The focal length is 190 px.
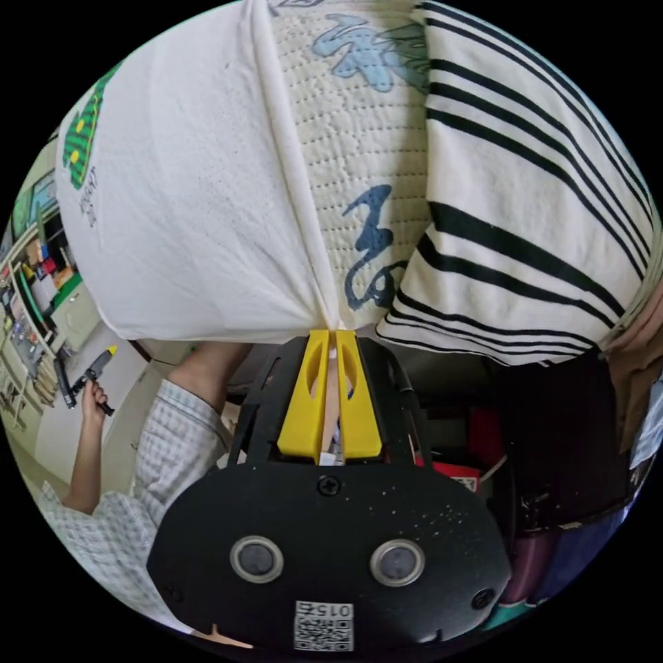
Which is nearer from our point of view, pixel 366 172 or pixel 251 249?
pixel 366 172

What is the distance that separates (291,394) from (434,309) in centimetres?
8.0

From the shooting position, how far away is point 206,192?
0.08 m

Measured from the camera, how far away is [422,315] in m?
0.10

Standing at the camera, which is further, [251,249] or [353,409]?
[251,249]

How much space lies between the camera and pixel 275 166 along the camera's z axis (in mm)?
67

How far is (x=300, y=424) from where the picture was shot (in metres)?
0.07

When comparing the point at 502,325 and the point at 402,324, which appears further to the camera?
the point at 402,324

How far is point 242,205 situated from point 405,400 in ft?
0.40

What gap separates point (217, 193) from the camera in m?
0.08

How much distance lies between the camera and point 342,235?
0.09m

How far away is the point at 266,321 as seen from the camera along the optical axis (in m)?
0.14

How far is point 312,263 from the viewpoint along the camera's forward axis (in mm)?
102

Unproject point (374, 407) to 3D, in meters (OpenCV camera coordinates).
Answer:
(0.016, 0.028, 0.072)

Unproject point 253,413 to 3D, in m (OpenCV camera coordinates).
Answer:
(-0.031, 0.030, 0.069)

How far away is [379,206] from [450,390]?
95.7 cm

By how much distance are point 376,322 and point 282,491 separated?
0.381ft

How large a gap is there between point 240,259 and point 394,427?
0.392 ft

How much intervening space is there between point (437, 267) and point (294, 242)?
2.81 inches

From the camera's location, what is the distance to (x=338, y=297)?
0.12 meters

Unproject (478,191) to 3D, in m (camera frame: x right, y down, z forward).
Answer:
(0.056, -0.056, 0.049)
